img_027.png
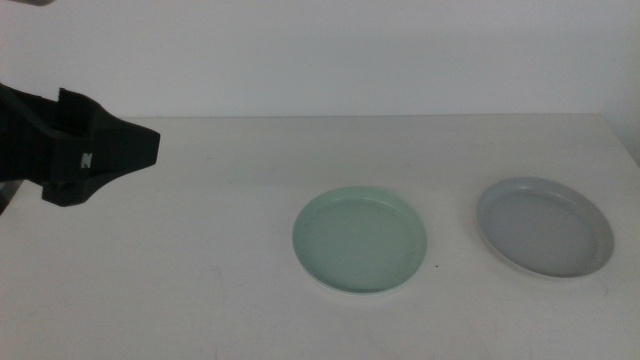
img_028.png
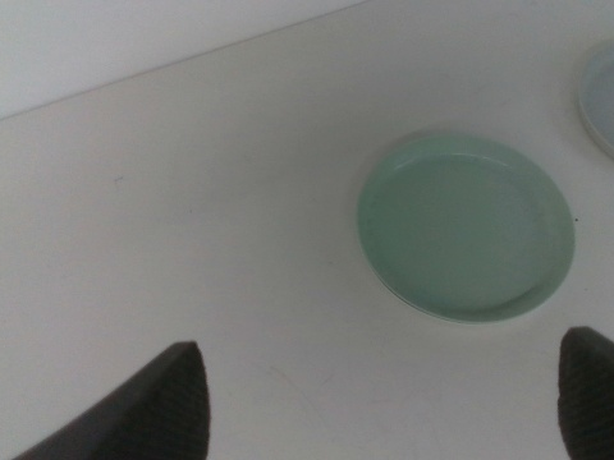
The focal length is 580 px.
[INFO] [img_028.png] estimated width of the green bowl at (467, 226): 190mm
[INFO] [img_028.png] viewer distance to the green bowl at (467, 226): 522mm
